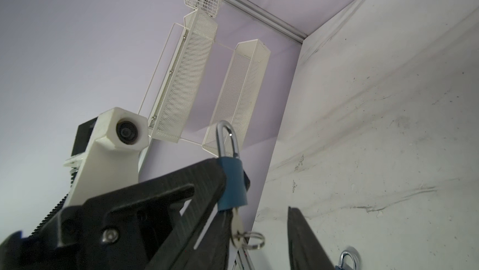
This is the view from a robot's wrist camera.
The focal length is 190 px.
- Measure the gap from the fingertips to the key at (238, 224). Answer in metres. Tell me briefly.
- The straight-line distance between the gripper tips and the key at (238, 224) is 0.010 metres.
